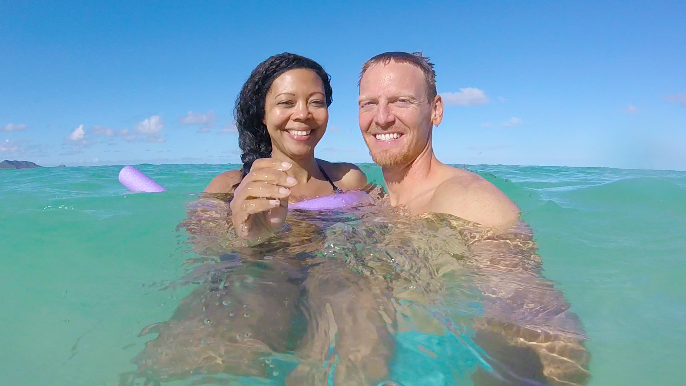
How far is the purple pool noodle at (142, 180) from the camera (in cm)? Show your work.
Edges: (125, 166), (163, 191)
True span ≈ 11.5 cm
Span in pixels = √((163 − 125)² + (191 − 166)²) = 45 px
Focal length ≈ 410 px
Distance = focal length × true span / span in pixels = 410 × 11.5 / 45 = 104.8 cm
